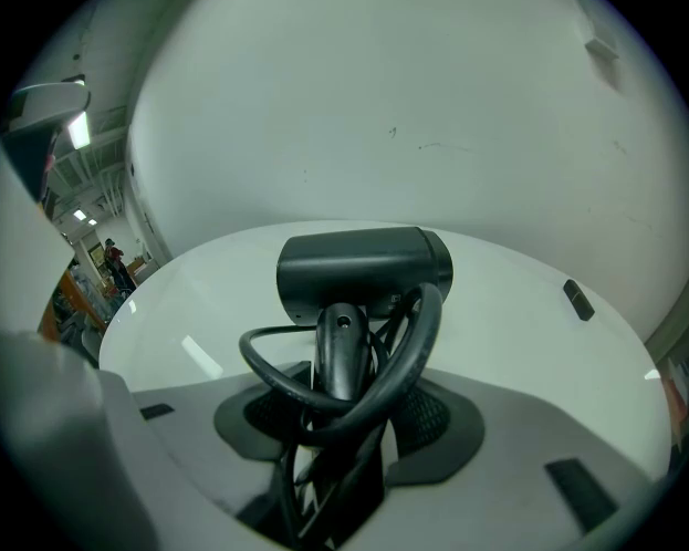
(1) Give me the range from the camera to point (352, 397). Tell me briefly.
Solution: Point (352, 397) sits about 7.7cm away.
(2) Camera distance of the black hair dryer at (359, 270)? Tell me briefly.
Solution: Looks like 10.6cm.
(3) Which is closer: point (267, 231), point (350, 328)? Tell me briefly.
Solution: Point (350, 328) sits closer.
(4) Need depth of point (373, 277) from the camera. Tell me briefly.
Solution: I'd estimate 10.6cm.
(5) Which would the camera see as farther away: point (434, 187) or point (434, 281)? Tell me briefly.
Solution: Point (434, 187) is the farther one.
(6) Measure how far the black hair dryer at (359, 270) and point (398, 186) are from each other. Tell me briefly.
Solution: It comes to 34.2cm.
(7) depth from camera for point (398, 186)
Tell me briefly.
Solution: 35.3cm.
